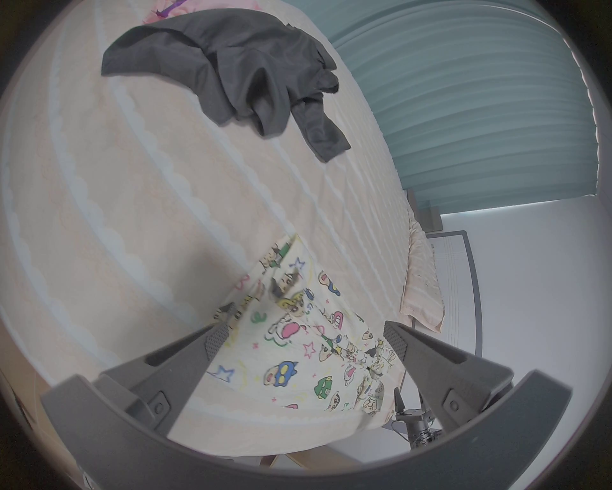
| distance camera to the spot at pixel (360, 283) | 0.371 m |
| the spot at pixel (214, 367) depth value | 0.119 m |
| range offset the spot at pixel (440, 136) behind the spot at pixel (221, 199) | 0.754 m |
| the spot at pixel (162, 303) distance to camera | 0.107 m |
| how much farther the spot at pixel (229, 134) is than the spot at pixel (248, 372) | 0.029 m |
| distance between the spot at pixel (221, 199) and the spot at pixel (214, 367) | 0.166 m |
